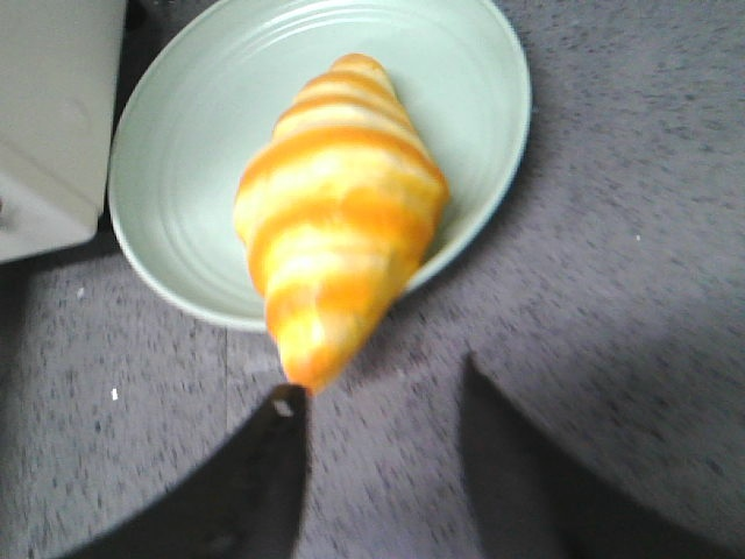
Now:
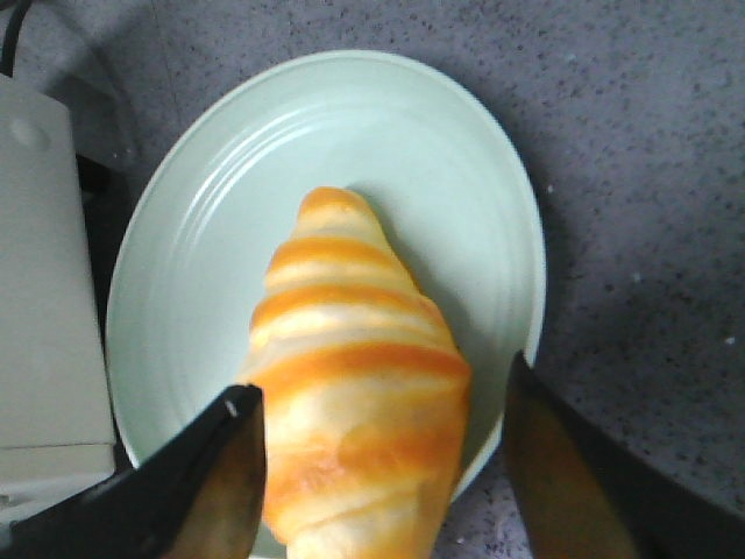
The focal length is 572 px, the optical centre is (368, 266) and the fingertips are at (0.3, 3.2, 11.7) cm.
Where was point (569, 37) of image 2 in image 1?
[579, 9]
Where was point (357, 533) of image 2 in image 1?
[339, 263]
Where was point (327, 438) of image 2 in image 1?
[336, 187]
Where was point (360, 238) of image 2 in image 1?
[385, 86]
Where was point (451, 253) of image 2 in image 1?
[445, 137]
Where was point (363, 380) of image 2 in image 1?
[379, 152]
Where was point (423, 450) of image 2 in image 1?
[403, 226]
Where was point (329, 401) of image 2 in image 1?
[347, 159]
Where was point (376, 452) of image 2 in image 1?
[370, 209]
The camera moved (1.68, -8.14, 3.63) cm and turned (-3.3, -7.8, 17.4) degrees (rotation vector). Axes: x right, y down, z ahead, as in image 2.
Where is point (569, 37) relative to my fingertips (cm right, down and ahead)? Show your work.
In image 1: (579, 9)
Lens distortion: small
Without the rotation = (579, 9) rotated by (3.3, 7.8, -17.4) degrees = (578, -115)
Disparity in y = -115 - 37 = -152 px
Pixels from centre = -115 - 266 = -381 px
Depth = (focal length * move down - pixels from centre * move ahead) / disparity = (572 * (-8.14) - (-381) * 3.63) / (-152) = (-4656.08 - (-1383.03)) / (-152) = -3273.05 / (-152) = 21.5 cm
Right of the camera: about 7.5 cm
Down from the camera: about -8.5 cm
From the fingertips = (right, down, depth) - fingertips = (7.5, -8.5, 21.5) - (0.3, 3.2, 11.7) = (7.2, -11.7, 9.8) cm
Between the fingers? no
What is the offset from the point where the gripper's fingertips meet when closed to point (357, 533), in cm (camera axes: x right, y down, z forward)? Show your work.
In image 1: (339, 263)
Lens distortion: small
Without the rotation = (339, 263) rotated by (3.3, 7.8, -17.4) degrees = (411, 227)
Disparity in y = 227 - 533 = -306 px
Pixels from centre = 227 - 266 = -39 px
Depth = (focal length * move down - pixels from centre * move ahead) / disparity = (572 * (-8.14) - (-39) * 3.63) / (-306) = (-4656.08 - (-141.57)) / (-306) = -4514.51 / (-306) = 14.8 cm
Right of the camera = (x - centre x) * depth / focal length = (357 - 368) * 14.8 / 572 = -0.3 cm
Down from the camera = (y - centre y) * depth / focal length = (533 - 266) * 14.8 / 572 = 6.9 cm
From the fingertips = (right, down, depth) - fingertips = (-0.3, 6.9, 14.8) - (0.3, 3.2, 11.7) = (-0.6, 3.7, 3.1) cm
Between the fingers? no
